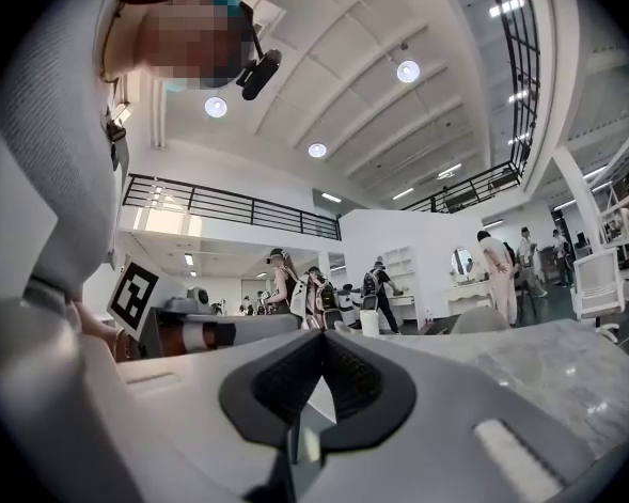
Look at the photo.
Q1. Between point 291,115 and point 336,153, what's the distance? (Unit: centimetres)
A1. approximately 237.0 cm

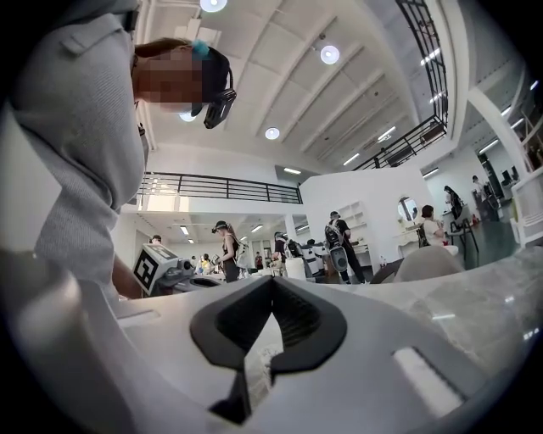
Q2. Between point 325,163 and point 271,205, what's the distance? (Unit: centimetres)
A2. approximately 556.9 cm

